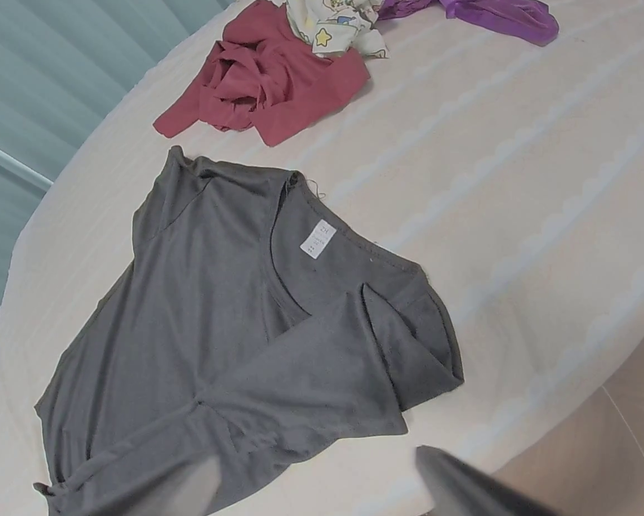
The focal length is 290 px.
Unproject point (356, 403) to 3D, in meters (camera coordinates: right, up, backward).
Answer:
(0.025, -0.099, -0.181)

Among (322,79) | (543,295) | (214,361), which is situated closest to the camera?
(543,295)

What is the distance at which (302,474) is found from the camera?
0.172 m

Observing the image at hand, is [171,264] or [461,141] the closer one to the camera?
[461,141]

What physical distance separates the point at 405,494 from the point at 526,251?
0.630 feet

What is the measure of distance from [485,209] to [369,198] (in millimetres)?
99

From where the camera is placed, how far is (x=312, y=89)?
0.306 meters

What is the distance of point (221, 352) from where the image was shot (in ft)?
0.792

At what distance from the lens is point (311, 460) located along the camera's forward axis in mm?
175

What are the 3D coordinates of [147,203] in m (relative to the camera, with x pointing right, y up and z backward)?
(-0.251, 0.086, -0.380)

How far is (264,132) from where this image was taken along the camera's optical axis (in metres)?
0.332

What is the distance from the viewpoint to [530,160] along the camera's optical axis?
0.714 feet

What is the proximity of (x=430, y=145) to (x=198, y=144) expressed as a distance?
353mm

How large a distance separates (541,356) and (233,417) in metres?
0.234

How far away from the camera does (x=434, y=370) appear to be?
0.565 feet

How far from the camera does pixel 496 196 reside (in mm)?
216

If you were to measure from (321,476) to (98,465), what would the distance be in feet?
0.973

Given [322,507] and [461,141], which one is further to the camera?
[461,141]

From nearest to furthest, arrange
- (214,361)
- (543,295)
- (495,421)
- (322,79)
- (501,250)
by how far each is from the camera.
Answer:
(495,421) < (543,295) < (501,250) < (214,361) < (322,79)

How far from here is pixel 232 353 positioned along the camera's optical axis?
23.7 cm

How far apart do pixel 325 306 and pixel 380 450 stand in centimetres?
11.4

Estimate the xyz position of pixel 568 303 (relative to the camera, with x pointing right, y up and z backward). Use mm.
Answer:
(171, -25, -163)

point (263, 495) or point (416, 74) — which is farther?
point (416, 74)
